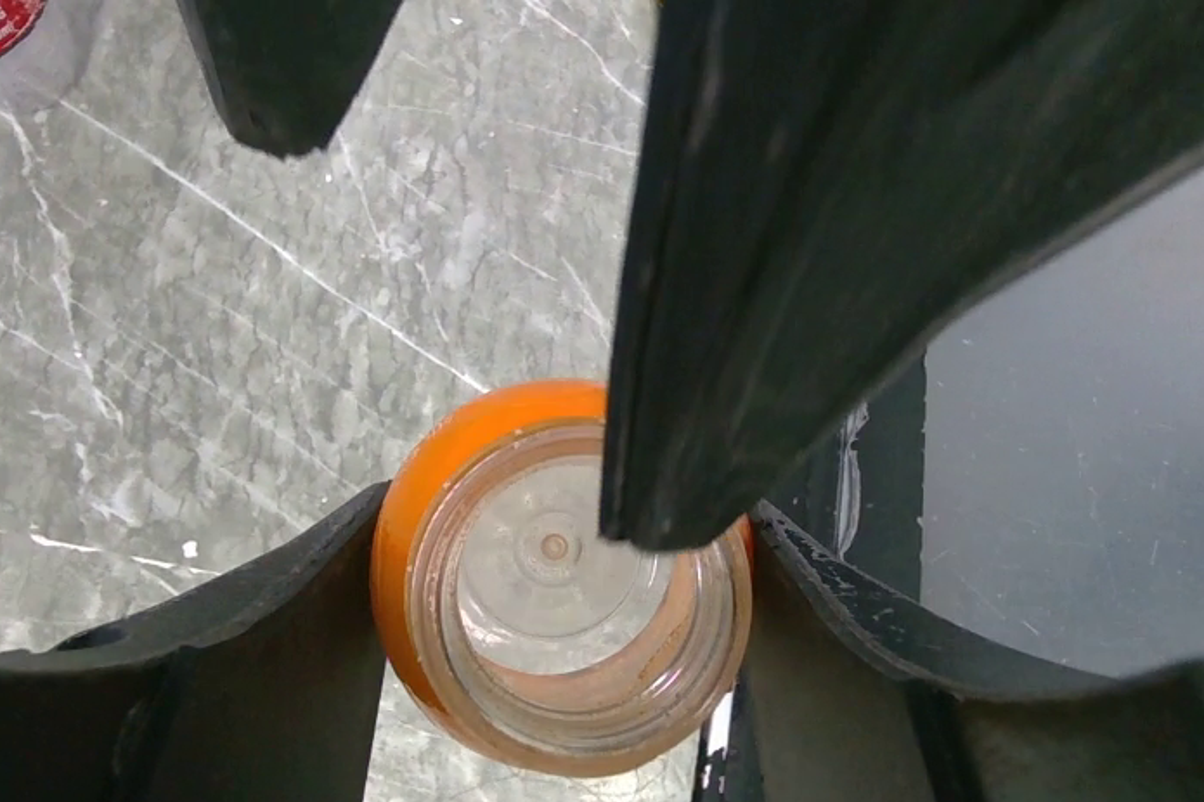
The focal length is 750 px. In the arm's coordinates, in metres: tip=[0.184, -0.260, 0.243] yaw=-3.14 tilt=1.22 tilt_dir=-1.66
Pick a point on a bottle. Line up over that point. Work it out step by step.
Bottle: pixel (563, 636)
Where the gripper would land: (575, 508)
Offset right in the picture ≈ -0.006 m
Offset up in the picture ≈ -0.025 m
Picture right, in the arm's axes = (cos(yaw), sin(yaw)) = (cos(-3.14), sin(-3.14)) = (-1.000, -0.002)
Picture up, in the arm's axes = (-sin(yaw), cos(yaw)) = (0.002, -1.000)
Move = offset right · picture right + offset up · picture up = -0.006 · (-1.000, -0.002) + (-0.025) · (0.002, -1.000) = (0.006, 0.025) m
Goal = tip + move = (0.184, -0.260) + (0.006, 0.025) = (0.190, -0.235) m
Length of the move = √(0.006² + 0.025²) = 0.026 m
Already lined up (within 0.02 m)? 0.026 ≥ 0.02, so no
